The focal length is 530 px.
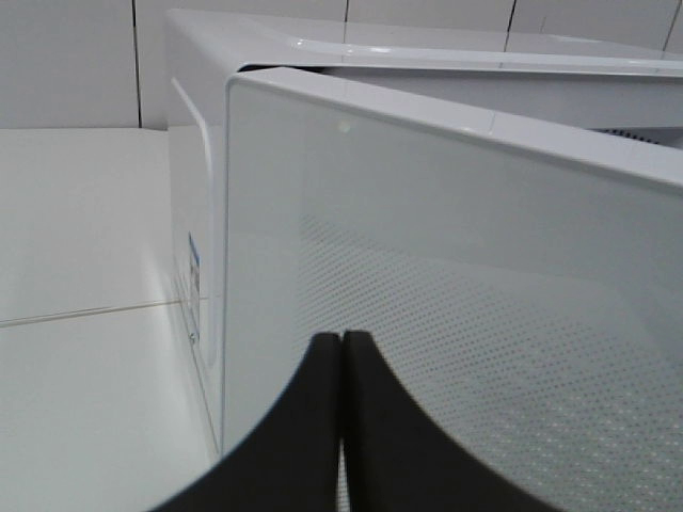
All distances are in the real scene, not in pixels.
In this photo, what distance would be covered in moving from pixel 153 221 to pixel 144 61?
0.329 meters

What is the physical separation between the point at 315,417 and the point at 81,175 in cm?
74.5

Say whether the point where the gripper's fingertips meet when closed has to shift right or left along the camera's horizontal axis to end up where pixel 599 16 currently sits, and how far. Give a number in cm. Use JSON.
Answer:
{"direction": "right", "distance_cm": 43.3}

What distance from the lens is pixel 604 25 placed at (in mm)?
897

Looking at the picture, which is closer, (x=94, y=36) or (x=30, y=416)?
(x=30, y=416)

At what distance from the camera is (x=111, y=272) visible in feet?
1.664

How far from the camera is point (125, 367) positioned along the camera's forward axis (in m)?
0.411

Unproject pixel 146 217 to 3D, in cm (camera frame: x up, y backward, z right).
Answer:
(1.8, -62.2, -22.7)

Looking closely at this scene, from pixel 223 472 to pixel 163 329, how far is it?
40.8 centimetres

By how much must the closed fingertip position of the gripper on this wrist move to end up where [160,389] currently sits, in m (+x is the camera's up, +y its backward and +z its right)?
(-0.085, -0.274, -0.133)

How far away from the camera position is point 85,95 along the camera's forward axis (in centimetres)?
82.2

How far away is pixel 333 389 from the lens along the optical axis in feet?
0.302

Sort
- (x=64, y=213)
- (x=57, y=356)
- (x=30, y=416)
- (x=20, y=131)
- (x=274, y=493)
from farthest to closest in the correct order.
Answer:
(x=20, y=131) > (x=64, y=213) > (x=57, y=356) > (x=30, y=416) > (x=274, y=493)

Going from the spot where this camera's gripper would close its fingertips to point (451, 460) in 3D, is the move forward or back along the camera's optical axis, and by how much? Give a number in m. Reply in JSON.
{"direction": "back", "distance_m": 0.051}

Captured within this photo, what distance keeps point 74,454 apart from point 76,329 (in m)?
0.126

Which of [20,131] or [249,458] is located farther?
[20,131]

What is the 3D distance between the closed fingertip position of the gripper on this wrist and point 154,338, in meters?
0.359

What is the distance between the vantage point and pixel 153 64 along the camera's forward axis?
820 millimetres

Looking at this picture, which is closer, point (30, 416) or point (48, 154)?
point (30, 416)

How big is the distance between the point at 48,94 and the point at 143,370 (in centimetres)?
58.6

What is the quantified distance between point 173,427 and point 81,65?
642 millimetres

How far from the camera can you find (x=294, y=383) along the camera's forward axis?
9.3 cm

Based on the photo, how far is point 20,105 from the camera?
804mm

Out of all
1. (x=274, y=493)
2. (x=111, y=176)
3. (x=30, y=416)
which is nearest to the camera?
(x=274, y=493)

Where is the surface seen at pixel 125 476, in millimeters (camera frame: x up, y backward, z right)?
(-152, -332, -133)

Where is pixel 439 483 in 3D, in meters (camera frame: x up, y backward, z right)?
(-0.030, -0.064, 0.012)

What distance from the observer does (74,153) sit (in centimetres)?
81.5
